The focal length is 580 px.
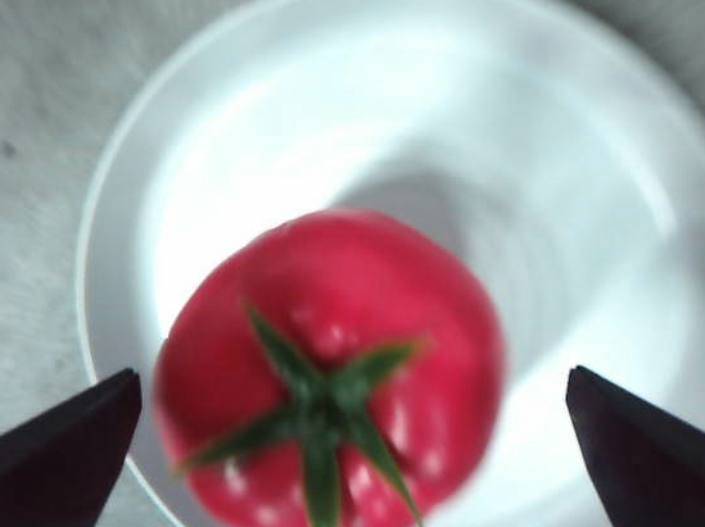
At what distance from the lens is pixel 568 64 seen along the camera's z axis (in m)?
0.144

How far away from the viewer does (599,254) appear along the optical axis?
157 millimetres

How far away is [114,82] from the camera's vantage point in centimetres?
18.2

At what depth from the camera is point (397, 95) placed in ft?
0.527

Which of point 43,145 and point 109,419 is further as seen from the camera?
point 43,145

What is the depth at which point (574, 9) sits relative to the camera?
0.152 m

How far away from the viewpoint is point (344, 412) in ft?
0.366

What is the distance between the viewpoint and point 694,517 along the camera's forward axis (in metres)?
0.084

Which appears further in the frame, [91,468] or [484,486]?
[484,486]

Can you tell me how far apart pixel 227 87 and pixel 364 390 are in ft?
0.324

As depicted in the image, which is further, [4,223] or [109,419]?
[4,223]

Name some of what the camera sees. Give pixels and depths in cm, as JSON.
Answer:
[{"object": "tomato", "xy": [333, 378], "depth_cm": 11.3}]

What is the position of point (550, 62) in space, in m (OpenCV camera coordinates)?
(0.050, -0.051, 0.146)

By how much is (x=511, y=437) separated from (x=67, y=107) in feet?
0.567

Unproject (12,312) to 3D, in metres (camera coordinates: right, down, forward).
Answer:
(-0.119, 0.017, 0.205)

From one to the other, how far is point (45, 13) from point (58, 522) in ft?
0.519

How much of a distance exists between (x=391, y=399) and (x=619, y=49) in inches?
3.84

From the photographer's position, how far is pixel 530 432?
0.558 feet
